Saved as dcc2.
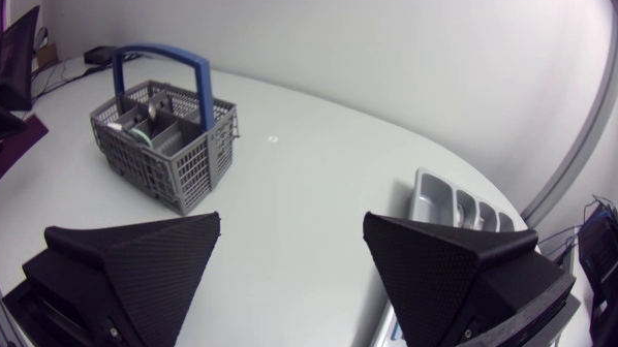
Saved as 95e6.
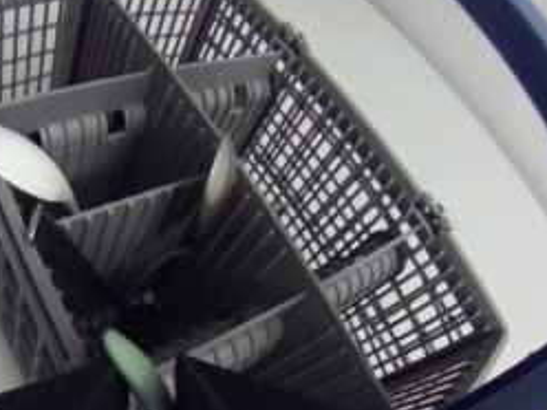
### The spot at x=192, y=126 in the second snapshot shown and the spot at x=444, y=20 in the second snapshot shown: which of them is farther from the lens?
The spot at x=444, y=20 in the second snapshot shown

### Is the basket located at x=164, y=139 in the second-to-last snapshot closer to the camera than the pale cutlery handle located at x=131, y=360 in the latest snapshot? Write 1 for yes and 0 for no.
0

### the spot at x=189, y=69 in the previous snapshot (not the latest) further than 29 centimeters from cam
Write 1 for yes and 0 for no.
1

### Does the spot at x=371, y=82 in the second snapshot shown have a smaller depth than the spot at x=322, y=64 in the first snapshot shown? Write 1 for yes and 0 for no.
1

